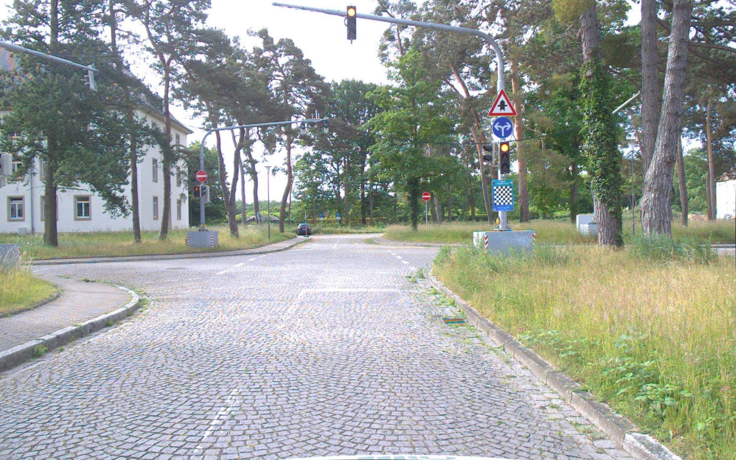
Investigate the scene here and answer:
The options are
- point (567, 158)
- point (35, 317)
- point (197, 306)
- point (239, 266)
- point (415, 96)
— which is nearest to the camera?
point (35, 317)

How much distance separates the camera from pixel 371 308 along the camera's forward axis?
10958mm

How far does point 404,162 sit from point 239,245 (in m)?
14.2

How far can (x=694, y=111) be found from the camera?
2679 inches

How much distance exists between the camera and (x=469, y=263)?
14168 mm

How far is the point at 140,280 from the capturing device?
60.7 ft

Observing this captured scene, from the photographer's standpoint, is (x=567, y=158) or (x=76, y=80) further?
(x=567, y=158)

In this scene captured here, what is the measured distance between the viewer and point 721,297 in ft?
19.4

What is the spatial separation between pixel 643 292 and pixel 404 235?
40.1 metres

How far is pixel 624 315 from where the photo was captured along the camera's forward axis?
19.9 ft

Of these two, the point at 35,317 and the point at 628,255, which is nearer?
the point at 35,317

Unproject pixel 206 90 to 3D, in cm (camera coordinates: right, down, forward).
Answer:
(-932, -723, 3451)

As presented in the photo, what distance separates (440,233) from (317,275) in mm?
24792

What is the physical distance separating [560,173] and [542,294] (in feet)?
130

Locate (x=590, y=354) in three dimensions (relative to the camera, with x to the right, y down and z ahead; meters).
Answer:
(2.17, 1.23, 6.20)

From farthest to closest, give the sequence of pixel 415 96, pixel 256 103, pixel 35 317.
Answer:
pixel 415 96 > pixel 256 103 > pixel 35 317

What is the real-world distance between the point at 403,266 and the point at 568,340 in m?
13.7

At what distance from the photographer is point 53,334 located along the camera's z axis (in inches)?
334

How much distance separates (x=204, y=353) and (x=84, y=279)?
13.0 m

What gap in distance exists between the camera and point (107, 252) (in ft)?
99.4

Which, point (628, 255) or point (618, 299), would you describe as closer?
point (618, 299)

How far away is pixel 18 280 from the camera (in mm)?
12347

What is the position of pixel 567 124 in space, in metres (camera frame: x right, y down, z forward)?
(13.67, -6.82, 43.66)
